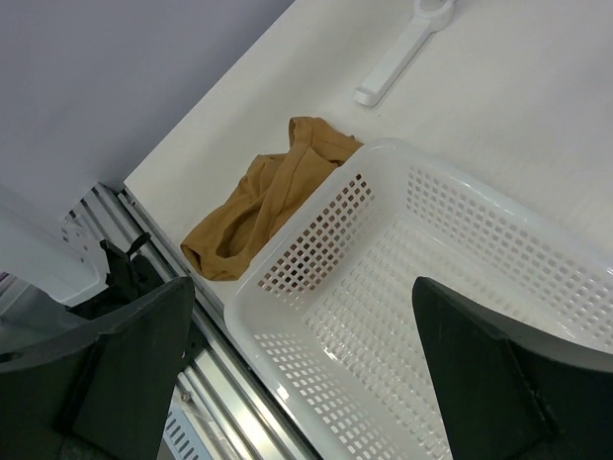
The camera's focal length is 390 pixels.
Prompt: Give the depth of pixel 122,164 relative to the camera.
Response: About 0.732 m

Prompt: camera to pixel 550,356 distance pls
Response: About 0.074 m

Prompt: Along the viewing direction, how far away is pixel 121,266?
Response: About 0.459 m

